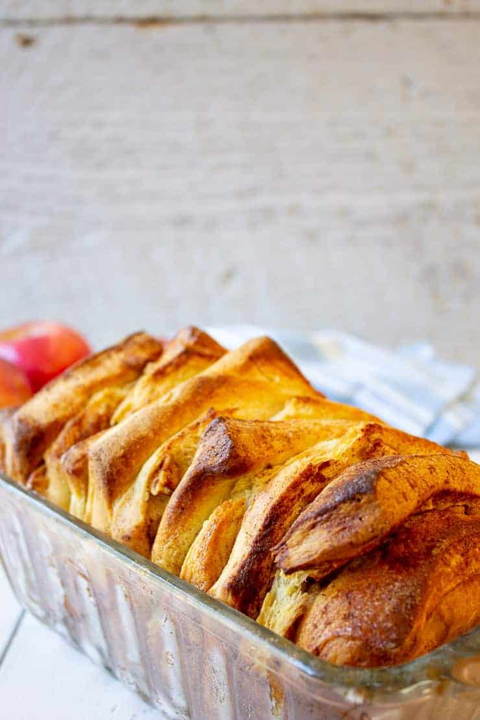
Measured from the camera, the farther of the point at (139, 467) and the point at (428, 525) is the point at (139, 467).
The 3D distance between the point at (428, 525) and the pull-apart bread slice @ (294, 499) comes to five centimetres.
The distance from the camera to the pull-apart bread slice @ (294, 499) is forty-two centimetres.
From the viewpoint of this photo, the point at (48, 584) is fifty-two centimetres away.
